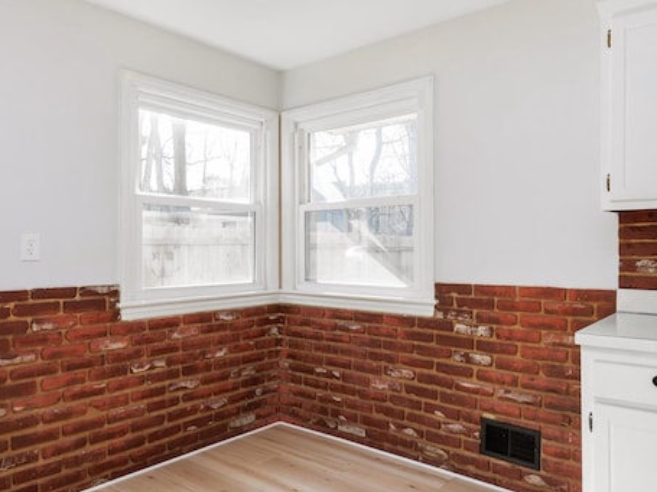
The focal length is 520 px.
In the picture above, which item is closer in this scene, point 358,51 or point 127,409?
point 127,409

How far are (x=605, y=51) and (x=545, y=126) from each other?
0.50 meters

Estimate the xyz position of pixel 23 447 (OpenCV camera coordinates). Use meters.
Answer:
(-1.39, 0.93, 2.32)

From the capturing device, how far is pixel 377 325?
311 centimetres

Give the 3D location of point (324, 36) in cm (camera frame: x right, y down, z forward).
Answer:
(-3, -121, 307)

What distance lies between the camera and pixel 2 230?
2277mm

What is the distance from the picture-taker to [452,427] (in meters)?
2.79

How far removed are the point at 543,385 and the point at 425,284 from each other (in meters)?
0.78

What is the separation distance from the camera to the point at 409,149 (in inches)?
122

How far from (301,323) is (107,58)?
6.40 feet

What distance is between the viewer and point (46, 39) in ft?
8.07

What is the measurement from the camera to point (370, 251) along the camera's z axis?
129 inches

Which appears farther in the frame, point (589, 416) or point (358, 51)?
point (358, 51)

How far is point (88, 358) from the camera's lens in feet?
8.42

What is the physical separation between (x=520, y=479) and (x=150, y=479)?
1888 mm

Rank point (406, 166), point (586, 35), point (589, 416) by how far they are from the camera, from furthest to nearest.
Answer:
1. point (406, 166)
2. point (586, 35)
3. point (589, 416)

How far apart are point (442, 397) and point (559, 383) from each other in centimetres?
62

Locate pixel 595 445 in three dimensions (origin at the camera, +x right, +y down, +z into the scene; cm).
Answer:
(90, 68, 177)

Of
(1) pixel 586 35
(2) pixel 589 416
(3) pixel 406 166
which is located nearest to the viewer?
(2) pixel 589 416

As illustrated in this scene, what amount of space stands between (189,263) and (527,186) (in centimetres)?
193

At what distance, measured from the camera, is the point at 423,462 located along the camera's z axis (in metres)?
2.89

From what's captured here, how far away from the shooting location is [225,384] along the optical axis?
10.7 ft

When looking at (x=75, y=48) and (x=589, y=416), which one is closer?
(x=589, y=416)
